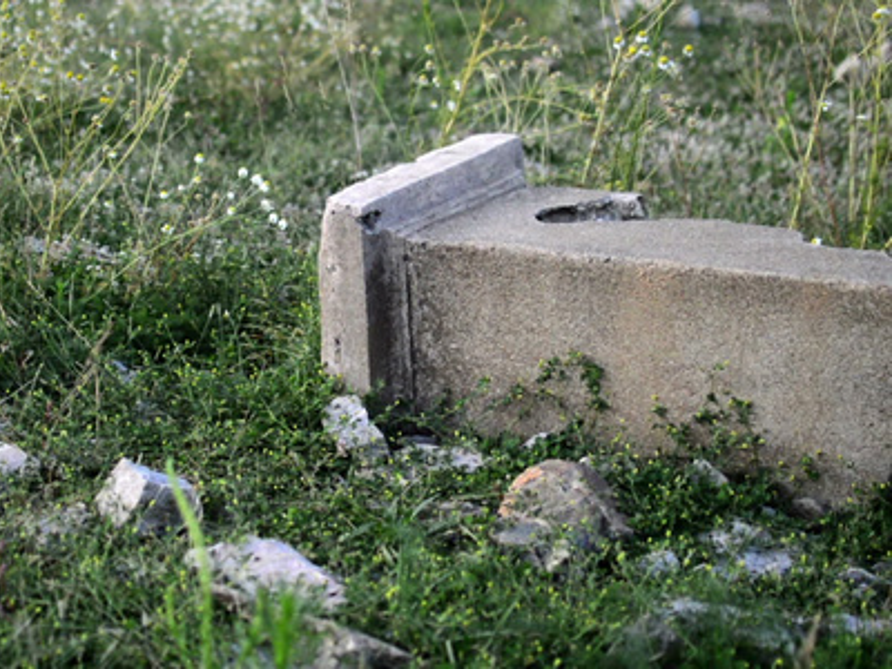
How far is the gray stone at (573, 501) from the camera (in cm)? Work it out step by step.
Opposite edges: (499, 503), (632, 532)
Physical size ≈ 33.6 cm
Apparent size = √((632 - 499)² + (532 - 503)²) = 136 px
Focal length ≈ 1180 px
Distance from the camera = focal length × physical size / apparent size = 1180 × 33.6 / 136 = 291.5 cm
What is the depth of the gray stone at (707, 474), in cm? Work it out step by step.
Opposite edges: (692, 460), (725, 486)
Physical size ≈ 11.0 cm
Apparent size = √((725 - 692)² + (486 - 460)²) = 42 px
Distance from the camera = focal length × physical size / apparent size = 1180 × 11.0 / 42 = 309.0 cm
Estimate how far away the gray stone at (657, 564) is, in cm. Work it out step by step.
Opposite edges: (638, 567), (679, 559)
Physical size ≈ 9.8 cm
Apparent size = √((679 - 638)² + (567 - 559)²) = 42 px
Distance from the camera = focal length × physical size / apparent size = 1180 × 9.8 / 42 = 275.3 cm
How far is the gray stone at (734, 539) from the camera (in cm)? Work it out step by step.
Opposite edges: (706, 542), (767, 531)
Physical size ≈ 15.4 cm
Apparent size = √((767 - 706)² + (542 - 531)²) = 62 px
Distance from the camera = focal length × physical size / apparent size = 1180 × 15.4 / 62 = 293.1 cm
